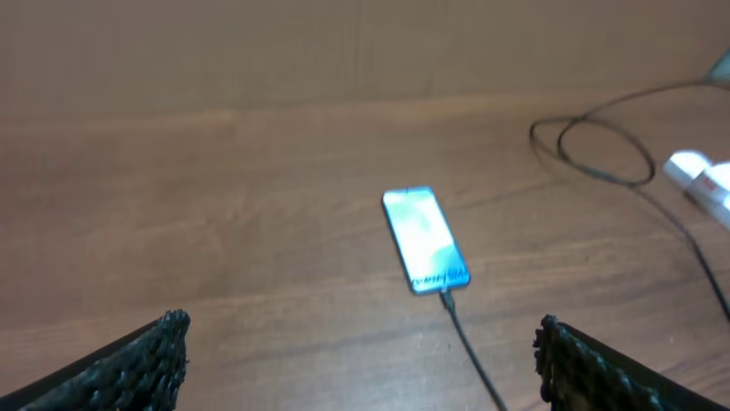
Moving straight along its axis, the tool tip reaches the level of the phone at pixel (435, 264) after 0.305 metres.
The TCP must translate sideways to align with the phone at pixel (435, 264), by 0.085 metres right.
